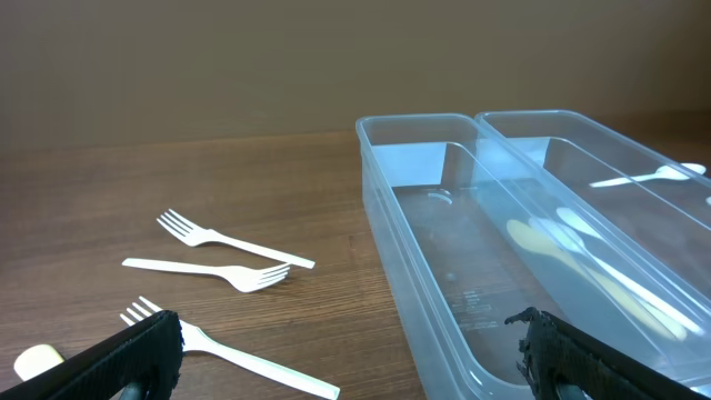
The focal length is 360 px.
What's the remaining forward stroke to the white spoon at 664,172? 230 millimetres
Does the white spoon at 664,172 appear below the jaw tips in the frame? No
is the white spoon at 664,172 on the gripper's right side Yes
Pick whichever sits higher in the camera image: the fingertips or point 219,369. The fingertips
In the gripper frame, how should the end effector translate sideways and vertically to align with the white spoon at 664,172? Right by 277 millimetres, down by 46 millimetres
